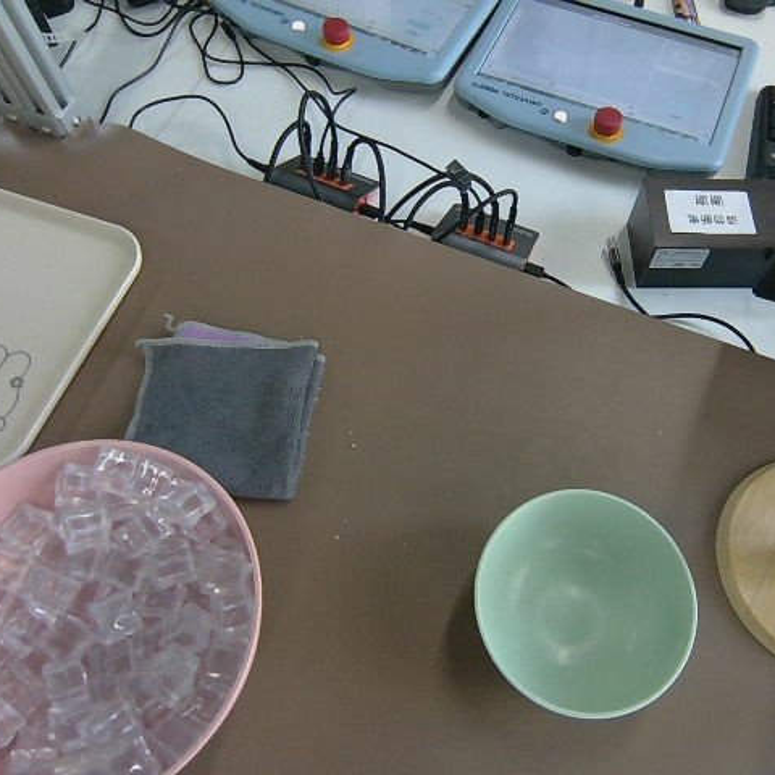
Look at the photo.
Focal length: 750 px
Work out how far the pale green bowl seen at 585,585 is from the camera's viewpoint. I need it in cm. 49.3
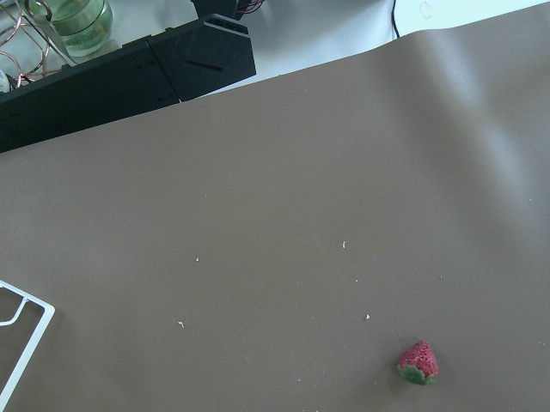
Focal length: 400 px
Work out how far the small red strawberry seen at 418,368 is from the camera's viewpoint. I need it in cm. 33.4
